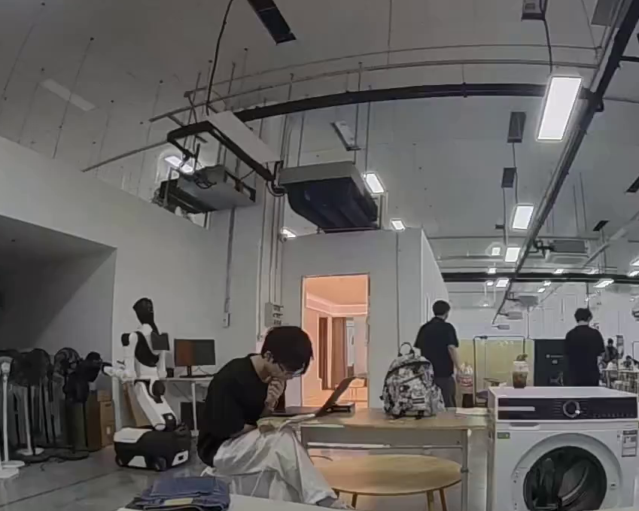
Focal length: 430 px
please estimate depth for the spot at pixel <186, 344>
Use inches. I'd estimate 219.7 inches.
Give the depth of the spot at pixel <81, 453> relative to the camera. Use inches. It's about 156.6 inches away.
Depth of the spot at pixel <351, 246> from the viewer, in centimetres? 720.4 centimetres.
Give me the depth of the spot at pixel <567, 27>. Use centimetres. Roughly 465.6 centimetres.
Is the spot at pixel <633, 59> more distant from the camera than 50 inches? yes
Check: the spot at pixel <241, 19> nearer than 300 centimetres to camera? no
